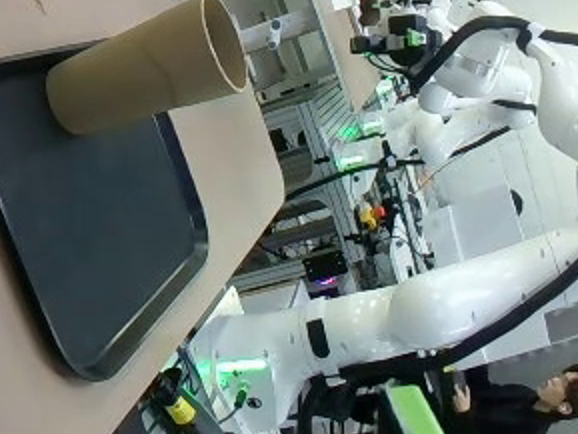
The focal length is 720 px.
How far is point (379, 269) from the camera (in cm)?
260.7
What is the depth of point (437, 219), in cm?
277.1
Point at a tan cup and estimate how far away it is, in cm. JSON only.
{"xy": [181, 59], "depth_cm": 55.0}
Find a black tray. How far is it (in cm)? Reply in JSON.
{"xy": [101, 215], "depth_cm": 64.1}
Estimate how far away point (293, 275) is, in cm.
272.6
